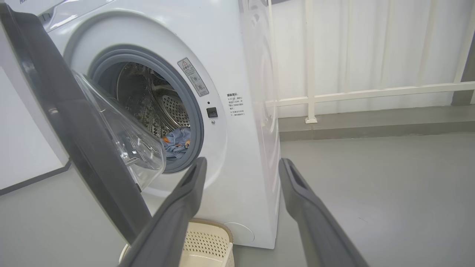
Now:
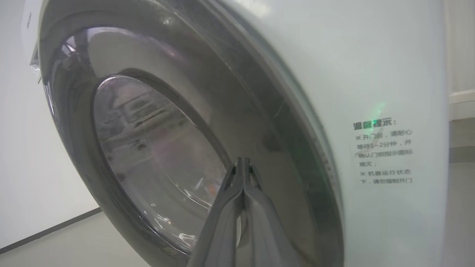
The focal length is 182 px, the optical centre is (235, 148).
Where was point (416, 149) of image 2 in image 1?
[244, 103]
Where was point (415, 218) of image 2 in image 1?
[247, 130]
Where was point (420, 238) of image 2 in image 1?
[250, 138]
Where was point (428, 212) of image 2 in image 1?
[250, 127]
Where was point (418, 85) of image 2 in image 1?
[242, 82]
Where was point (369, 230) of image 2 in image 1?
[235, 137]
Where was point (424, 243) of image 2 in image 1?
[251, 140]
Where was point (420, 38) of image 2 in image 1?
[241, 69]
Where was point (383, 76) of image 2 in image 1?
[233, 78]
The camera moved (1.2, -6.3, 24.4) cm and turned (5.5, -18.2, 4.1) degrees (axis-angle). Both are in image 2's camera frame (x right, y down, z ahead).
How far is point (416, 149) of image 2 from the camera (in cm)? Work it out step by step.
Same point in image 1: (244, 103)
Lens distortion: too large to triangulate
Estimated depth ≈ 11.2 cm
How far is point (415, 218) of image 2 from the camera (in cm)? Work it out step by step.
Same point in image 1: (247, 130)
Lens distortion: too large to triangulate
Estimated depth ≈ 13.1 cm
